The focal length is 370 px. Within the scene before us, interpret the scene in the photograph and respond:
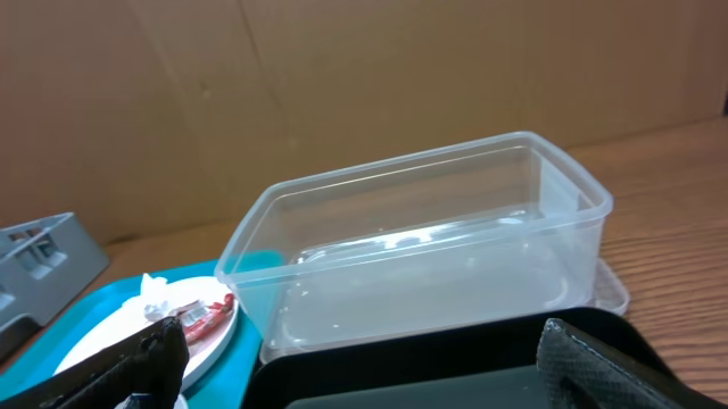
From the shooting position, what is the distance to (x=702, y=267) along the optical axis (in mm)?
317

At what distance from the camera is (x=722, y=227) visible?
352 mm

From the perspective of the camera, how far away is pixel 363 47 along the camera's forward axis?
0.53 meters

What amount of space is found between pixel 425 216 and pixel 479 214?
0.07 meters

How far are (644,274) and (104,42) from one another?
0.73m

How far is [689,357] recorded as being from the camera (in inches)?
9.92

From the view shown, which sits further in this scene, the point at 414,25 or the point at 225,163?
the point at 225,163

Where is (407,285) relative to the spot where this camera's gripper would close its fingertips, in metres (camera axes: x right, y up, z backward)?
(0.037, -0.030, -0.195)

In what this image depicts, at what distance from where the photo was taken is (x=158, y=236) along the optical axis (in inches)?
27.22

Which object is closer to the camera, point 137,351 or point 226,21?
point 137,351

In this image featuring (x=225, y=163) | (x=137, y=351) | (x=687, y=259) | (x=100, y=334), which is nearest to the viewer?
(x=137, y=351)

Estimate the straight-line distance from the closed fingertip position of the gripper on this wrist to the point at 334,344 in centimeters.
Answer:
25.8

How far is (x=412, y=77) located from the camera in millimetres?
551

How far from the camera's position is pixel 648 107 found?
0.56m

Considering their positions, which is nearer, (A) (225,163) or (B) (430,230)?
(B) (430,230)

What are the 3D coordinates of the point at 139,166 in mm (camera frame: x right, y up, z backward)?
(-383, 63, -635)

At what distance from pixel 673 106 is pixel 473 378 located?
560mm

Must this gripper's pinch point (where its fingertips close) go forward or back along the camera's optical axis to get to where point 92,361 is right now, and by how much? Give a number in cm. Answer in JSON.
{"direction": "back", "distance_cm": 2.6}

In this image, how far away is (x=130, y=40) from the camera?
53.8 centimetres

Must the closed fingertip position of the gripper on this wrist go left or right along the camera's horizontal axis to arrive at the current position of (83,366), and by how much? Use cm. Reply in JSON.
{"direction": "left", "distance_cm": 5.0}

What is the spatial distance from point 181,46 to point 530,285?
55.6cm

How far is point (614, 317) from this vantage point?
244 mm

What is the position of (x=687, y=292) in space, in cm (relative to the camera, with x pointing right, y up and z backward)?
(26.7, -7.3, -29.8)

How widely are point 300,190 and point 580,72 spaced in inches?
17.52

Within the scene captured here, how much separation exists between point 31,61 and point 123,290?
1.247 feet

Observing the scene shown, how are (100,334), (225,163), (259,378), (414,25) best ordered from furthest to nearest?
(225,163) → (414,25) → (100,334) → (259,378)

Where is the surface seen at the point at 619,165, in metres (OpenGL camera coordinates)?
(0.356, 0.052, -0.503)
